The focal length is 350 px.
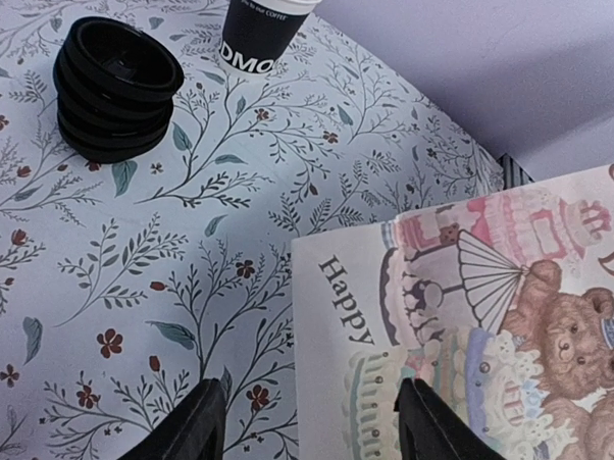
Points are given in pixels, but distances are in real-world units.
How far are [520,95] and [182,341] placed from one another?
2.014ft

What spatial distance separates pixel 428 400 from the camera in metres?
0.077

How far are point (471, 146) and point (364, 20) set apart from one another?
285mm

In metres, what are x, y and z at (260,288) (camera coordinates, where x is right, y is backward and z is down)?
(-0.032, -0.237, 0.040)

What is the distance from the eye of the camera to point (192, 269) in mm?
221

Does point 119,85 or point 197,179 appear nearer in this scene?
point 119,85

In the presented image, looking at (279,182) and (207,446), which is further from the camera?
(279,182)

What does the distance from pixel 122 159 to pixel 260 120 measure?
0.141 metres

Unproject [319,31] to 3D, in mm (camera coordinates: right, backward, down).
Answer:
(19, -478, -308)

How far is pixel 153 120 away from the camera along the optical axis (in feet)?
0.707

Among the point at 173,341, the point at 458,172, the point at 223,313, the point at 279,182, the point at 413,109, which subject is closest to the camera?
the point at 173,341

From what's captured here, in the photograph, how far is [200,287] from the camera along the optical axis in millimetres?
218

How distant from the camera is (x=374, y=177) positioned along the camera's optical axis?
351mm

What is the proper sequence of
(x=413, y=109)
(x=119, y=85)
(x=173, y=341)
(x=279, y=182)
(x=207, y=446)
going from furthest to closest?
(x=413, y=109)
(x=279, y=182)
(x=173, y=341)
(x=119, y=85)
(x=207, y=446)

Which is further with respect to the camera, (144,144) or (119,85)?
(144,144)

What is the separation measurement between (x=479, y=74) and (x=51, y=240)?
0.624 m

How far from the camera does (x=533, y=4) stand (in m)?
0.382

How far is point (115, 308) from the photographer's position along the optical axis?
186 millimetres

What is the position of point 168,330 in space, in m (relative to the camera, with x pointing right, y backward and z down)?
(-0.084, -0.195, 0.062)

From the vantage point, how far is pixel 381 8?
0.501 metres

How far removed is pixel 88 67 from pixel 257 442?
0.788 feet

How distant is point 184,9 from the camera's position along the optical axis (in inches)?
14.25

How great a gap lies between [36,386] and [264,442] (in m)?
0.140
